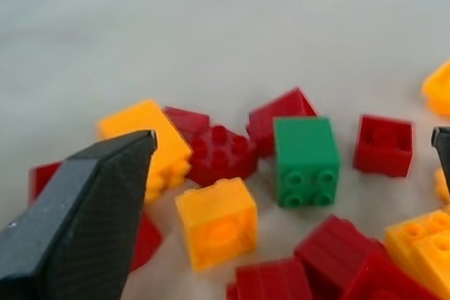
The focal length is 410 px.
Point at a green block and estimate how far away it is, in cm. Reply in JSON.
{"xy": [304, 160], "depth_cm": 20.4}
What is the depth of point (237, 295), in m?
0.16
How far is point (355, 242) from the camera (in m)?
0.18
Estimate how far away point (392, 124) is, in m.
0.25
